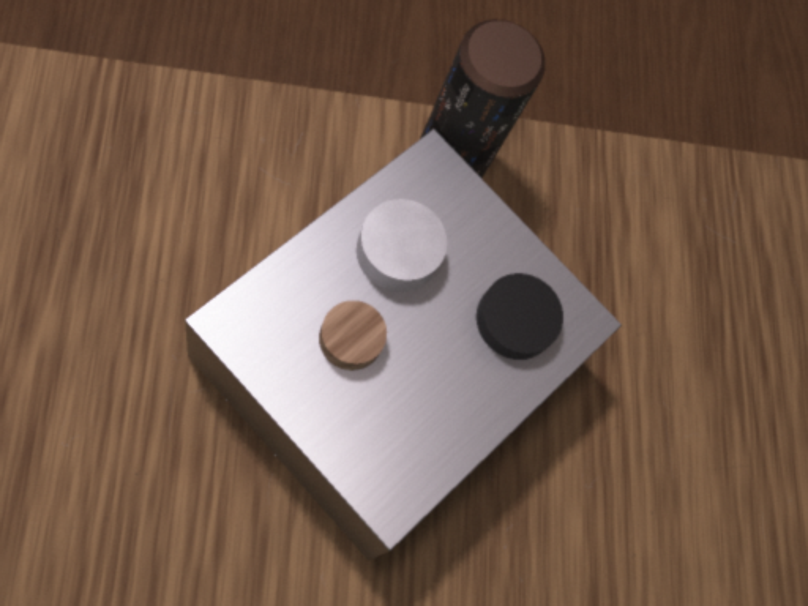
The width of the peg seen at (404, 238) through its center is 51 millimeters.
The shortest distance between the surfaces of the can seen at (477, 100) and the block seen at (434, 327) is 10 millimeters.
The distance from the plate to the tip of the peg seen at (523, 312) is 15 millimeters.
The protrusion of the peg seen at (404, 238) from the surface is 21 millimeters.
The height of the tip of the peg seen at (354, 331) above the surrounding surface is 15 millimeters.
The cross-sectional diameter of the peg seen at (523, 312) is 50 millimeters.
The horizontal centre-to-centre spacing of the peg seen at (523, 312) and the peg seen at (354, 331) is 102 millimeters.
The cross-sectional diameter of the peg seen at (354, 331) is 37 millimeters.
